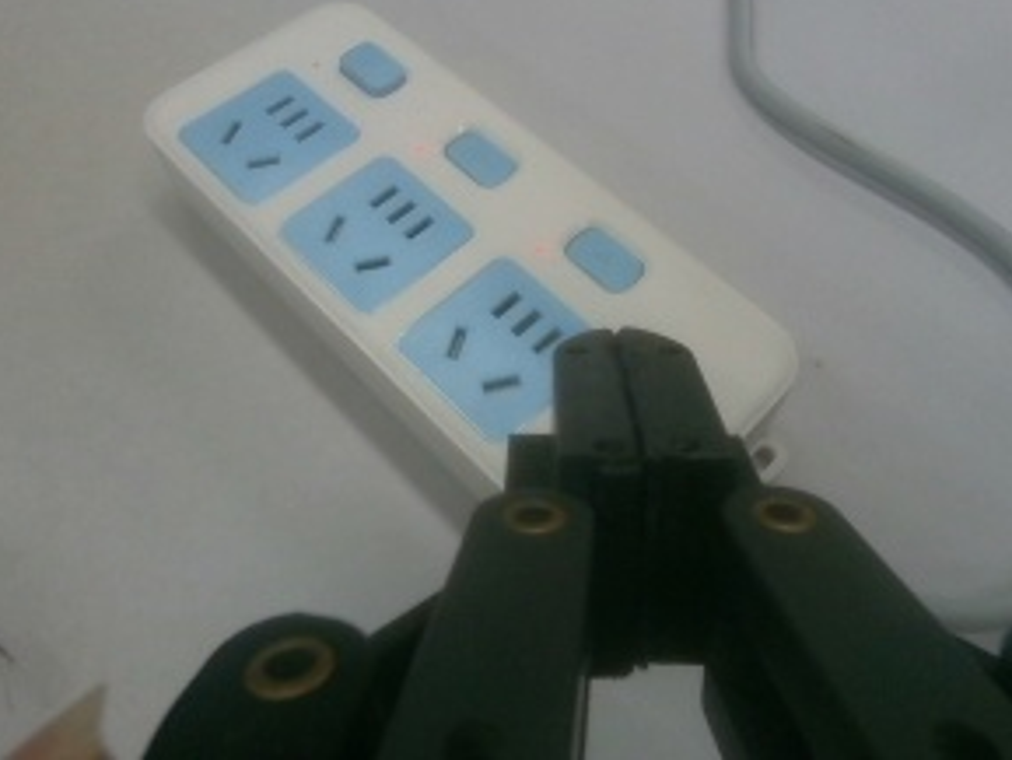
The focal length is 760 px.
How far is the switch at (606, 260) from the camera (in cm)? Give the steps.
Physical span ≈ 1.7 cm
Edges: (577, 235), (633, 283)
Apparent span = √((633 − 577)² + (283 − 235)²) = 74 px
Depth = focal length × physical span ÷ apparent span = 760 × 1.7 ÷ 74 = 17.5 cm
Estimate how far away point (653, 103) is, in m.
0.239
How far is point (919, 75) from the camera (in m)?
0.250
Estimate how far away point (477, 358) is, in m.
0.162
